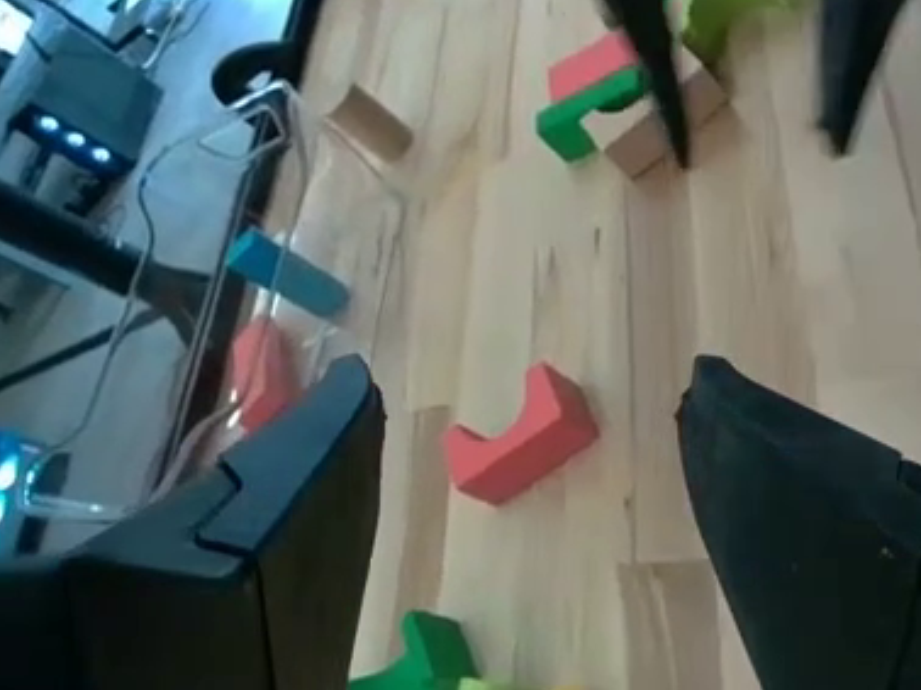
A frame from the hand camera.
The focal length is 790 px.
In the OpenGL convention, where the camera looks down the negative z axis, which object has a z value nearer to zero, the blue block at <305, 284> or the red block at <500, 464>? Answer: the red block
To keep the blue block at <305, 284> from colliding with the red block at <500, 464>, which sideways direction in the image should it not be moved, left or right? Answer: right
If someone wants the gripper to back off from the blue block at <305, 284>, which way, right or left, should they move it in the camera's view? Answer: right
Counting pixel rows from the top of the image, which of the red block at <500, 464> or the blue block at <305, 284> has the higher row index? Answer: the red block
